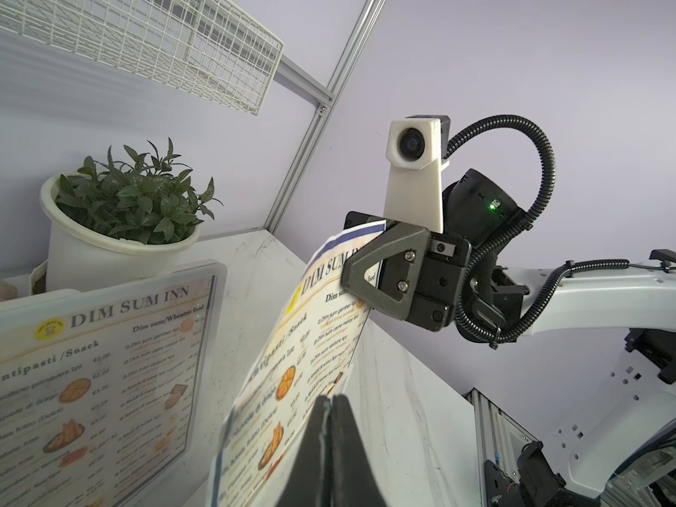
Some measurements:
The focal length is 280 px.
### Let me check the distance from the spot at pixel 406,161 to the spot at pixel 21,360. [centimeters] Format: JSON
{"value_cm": 25.7}

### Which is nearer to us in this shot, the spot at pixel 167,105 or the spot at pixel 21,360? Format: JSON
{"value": "spot at pixel 21,360"}

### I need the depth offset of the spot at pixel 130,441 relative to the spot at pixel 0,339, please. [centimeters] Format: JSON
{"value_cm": 9.8}

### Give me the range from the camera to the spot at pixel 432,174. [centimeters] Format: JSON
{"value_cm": 20.6}

